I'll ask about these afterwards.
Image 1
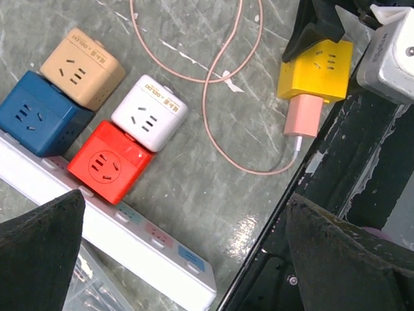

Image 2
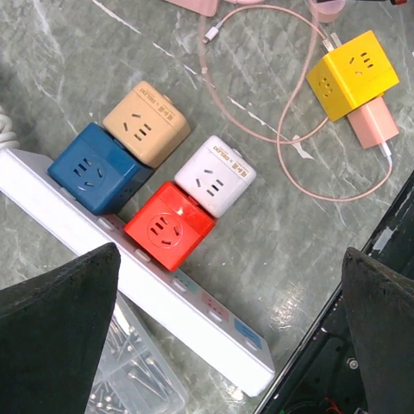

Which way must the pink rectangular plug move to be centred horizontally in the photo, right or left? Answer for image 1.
left
